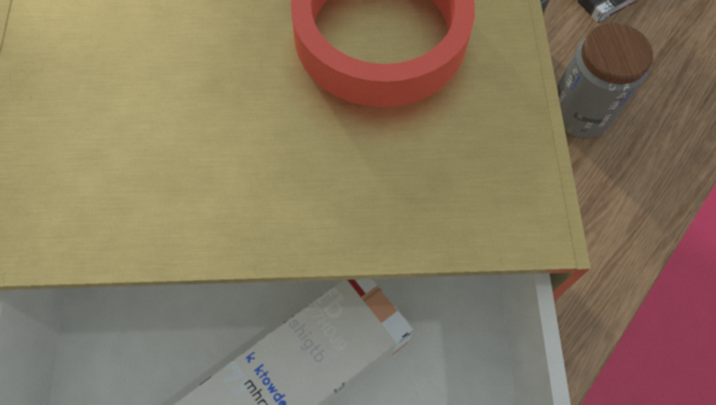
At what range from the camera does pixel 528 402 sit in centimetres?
35.4

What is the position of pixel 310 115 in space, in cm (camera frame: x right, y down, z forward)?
(-2.5, -4.6, 34.5)

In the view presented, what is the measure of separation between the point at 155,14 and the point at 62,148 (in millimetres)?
93

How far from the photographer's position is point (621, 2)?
866mm

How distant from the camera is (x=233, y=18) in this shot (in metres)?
0.370

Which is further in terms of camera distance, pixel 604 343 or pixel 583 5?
pixel 583 5

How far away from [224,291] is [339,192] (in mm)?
122

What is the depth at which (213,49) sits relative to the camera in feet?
1.184

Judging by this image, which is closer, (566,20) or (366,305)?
(366,305)

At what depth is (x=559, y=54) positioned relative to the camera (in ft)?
2.800

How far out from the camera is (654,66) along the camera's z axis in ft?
2.785

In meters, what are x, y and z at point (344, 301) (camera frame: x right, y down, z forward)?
(-0.008, 0.055, 0.363)

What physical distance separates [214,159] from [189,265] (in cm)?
5.7

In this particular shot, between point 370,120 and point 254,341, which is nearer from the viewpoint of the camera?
point 370,120

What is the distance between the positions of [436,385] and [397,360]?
2.7 cm

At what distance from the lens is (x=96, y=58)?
1.172 feet

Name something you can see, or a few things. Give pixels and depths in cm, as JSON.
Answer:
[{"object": "jar", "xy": [603, 78], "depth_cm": 69.7}]

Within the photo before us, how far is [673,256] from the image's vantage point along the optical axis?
156.6cm
